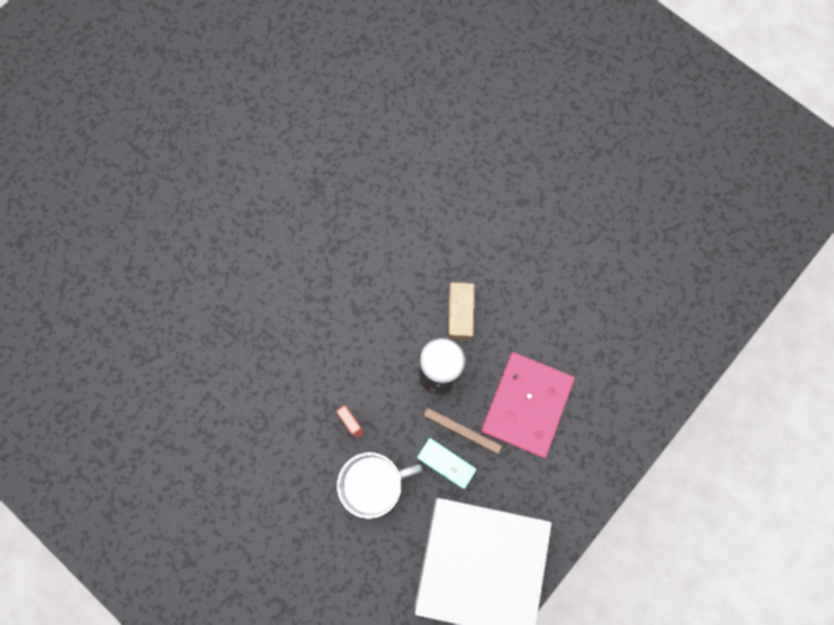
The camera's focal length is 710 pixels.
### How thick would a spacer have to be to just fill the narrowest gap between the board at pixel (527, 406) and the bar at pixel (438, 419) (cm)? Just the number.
0.7

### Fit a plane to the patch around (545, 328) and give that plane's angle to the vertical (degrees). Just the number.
90

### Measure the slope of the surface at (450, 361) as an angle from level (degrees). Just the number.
0

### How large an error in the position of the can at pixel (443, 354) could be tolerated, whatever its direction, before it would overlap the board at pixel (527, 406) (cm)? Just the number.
5.6

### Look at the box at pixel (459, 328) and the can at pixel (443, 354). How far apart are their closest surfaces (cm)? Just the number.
2.5

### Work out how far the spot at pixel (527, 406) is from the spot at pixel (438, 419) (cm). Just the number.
12.3

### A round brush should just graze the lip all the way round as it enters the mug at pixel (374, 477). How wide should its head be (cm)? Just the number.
7.6

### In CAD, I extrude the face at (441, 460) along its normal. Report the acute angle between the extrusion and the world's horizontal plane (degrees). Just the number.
89

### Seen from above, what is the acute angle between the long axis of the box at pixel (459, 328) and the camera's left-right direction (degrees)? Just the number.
87

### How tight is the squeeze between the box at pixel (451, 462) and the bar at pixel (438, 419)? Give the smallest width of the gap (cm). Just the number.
2.4

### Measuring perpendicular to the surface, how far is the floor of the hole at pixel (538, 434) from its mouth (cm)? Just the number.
0.5

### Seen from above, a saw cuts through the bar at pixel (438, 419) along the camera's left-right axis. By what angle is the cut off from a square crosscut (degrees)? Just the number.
65

